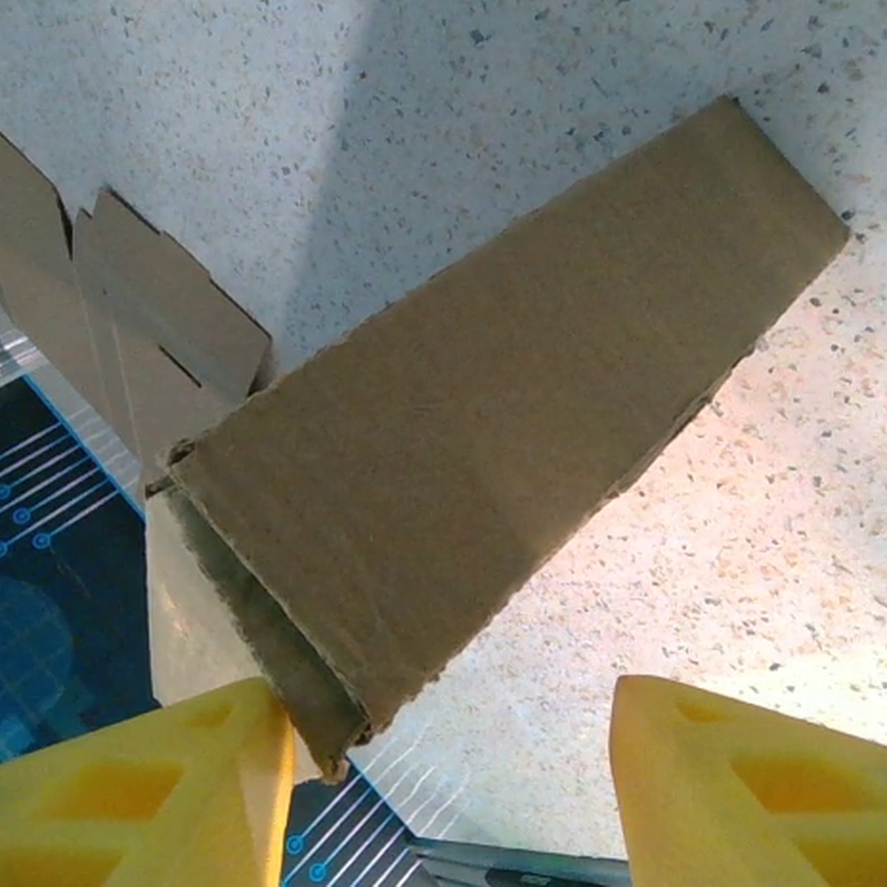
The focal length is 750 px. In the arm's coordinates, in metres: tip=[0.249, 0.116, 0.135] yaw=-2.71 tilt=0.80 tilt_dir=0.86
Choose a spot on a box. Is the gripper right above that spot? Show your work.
Box: pixel (497, 429)
Going straight down, the gripper lands at: (852, 293)
Offset right in the image ≈ -0.016 m
Offset up in the image ≈ 0.020 m (measured in the arm's xy plane; from this camera angle, the point appears below the landing spot)
Image right, in the arm's axes = (cos(yaw), sin(yaw)) = (cos(-2.71), sin(-2.71)) = (-0.908, -0.418)
Image up, in the arm's axes = (-sin(yaw), cos(yaw)) = (0.418, -0.908)
Move = offset right × image right + offset up × image up = -0.016 × (-0.908, -0.418) + 0.020 × (0.418, -0.908) = (0.023, -0.011) m
Target = tip + move = (0.249, 0.116) + (0.023, -0.011) = (0.272, 0.105) m
Distance to move = √(0.023² + (-0.011)²) = 0.025 m
Lined up (within 0.02 m)? 0.025 ≥ 0.02, so no
